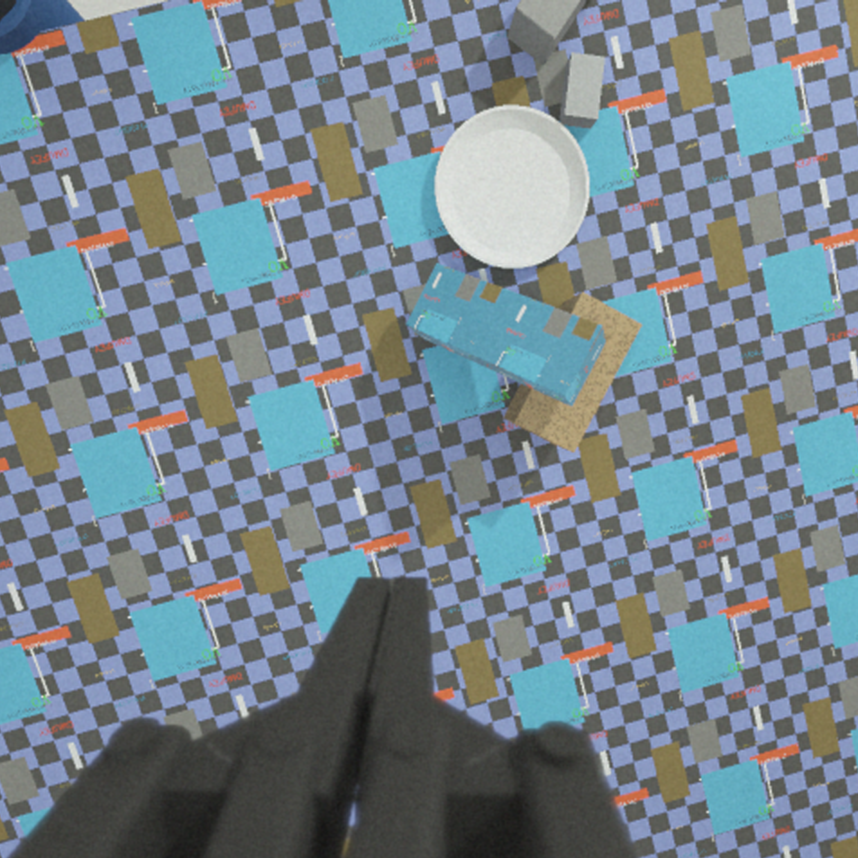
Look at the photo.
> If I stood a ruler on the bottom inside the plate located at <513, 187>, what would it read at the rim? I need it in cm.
0.8 centimeters
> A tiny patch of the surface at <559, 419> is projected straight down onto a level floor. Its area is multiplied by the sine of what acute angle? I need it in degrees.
90°
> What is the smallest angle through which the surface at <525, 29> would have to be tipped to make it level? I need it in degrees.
89°
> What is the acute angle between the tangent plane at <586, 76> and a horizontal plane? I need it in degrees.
0°
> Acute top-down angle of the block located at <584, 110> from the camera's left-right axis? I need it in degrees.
85°
